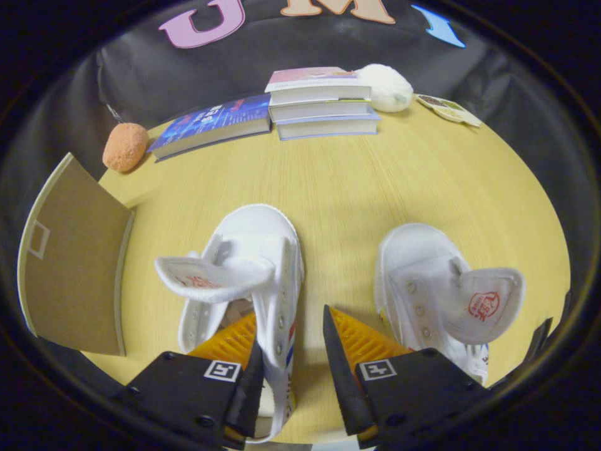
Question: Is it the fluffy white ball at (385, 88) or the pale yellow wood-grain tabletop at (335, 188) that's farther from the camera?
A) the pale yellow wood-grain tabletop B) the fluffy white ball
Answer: B

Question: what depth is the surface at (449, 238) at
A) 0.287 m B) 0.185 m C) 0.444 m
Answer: B

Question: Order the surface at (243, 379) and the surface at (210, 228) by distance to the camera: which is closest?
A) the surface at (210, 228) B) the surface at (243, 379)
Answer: B

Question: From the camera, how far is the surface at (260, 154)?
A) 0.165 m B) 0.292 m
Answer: B

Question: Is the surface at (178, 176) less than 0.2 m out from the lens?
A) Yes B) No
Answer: B

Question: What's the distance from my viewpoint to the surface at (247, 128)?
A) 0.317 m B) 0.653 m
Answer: A

